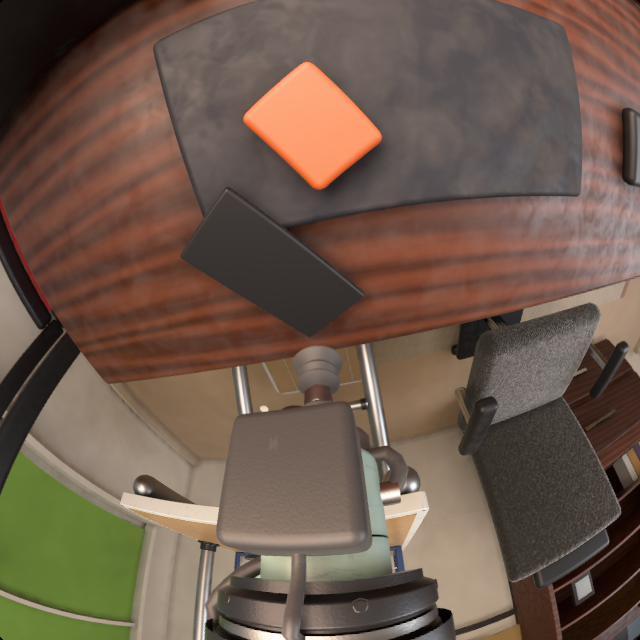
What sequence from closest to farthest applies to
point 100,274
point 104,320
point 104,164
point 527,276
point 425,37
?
point 425,37
point 104,164
point 100,274
point 527,276
point 104,320

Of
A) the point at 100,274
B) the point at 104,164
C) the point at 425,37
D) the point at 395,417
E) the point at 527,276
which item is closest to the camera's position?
the point at 425,37

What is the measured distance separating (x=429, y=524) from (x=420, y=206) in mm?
2005

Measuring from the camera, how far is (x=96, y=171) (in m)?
0.220

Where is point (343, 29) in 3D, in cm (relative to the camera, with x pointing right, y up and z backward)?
(2.2, 26.6, -14.5)

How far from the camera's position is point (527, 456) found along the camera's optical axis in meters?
0.740

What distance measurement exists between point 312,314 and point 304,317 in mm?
11

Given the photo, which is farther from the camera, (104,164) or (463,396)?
(463,396)

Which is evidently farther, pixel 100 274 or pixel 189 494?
pixel 189 494

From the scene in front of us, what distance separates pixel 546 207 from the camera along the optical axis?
0.262 m

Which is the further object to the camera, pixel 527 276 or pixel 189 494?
pixel 189 494

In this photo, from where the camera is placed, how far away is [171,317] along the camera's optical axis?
353 mm

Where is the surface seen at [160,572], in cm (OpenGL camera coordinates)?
(-121.8, -192.7, -116.2)

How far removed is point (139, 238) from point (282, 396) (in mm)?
1440

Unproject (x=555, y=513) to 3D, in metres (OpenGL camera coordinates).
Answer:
(0.830, -0.682, -0.517)

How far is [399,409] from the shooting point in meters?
1.735

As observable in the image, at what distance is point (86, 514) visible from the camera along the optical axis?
0.857m

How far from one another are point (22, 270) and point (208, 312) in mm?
1466

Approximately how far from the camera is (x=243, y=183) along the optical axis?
0.237 m

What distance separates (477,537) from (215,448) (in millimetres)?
2167

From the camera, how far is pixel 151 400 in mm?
1652

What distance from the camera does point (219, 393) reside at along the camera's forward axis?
158.5 cm
